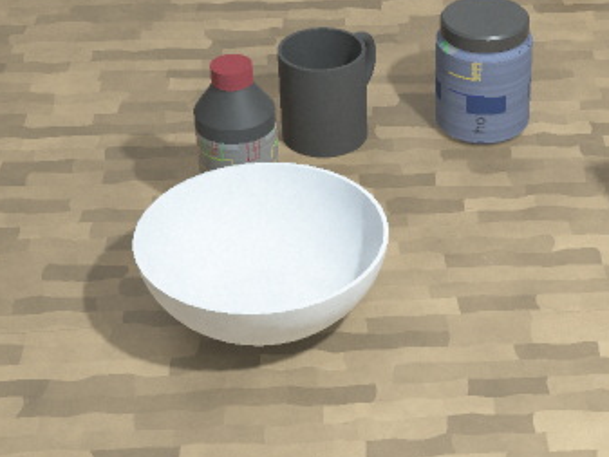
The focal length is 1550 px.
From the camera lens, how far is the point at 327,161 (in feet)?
4.015

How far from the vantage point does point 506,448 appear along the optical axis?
0.960m

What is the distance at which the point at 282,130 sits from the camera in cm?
124.4

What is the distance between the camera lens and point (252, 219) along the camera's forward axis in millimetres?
1124

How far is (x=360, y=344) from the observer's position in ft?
3.433

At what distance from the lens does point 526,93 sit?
122.0 centimetres
